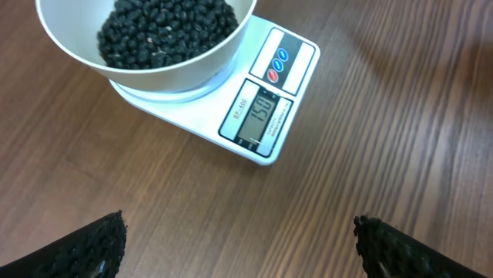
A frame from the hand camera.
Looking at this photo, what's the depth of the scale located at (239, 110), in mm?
250
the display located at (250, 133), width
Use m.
0.020
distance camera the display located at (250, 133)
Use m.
0.246
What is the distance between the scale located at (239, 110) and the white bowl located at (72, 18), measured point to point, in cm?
16.2
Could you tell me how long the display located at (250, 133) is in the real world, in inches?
1.9
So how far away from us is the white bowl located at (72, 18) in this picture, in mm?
209
